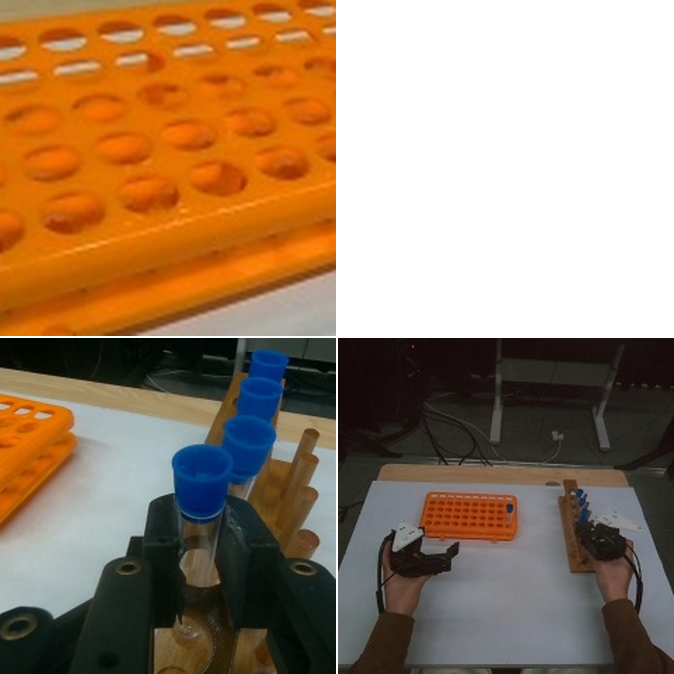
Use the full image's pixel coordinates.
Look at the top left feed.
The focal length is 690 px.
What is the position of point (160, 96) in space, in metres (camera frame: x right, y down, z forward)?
(-0.002, -0.025, 0.246)

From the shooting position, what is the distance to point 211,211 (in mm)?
200

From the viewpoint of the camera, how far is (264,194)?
20.6 centimetres

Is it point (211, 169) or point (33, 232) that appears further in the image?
point (211, 169)

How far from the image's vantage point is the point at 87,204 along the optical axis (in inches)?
7.90

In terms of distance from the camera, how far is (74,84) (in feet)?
0.800

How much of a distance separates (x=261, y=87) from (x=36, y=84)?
7.9cm

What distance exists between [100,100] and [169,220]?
0.203 feet

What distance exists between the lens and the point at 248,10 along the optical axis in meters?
0.291

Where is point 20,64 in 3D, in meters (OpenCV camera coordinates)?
(-0.051, -0.036, 0.251)

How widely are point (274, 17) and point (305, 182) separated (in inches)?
4.43

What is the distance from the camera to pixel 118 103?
23.9 cm

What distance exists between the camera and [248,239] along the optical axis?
208 millimetres

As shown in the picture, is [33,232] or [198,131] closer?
[33,232]

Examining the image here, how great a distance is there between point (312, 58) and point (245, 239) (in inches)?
3.71

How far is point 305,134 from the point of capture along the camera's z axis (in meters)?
0.228

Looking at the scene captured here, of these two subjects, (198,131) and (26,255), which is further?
(198,131)
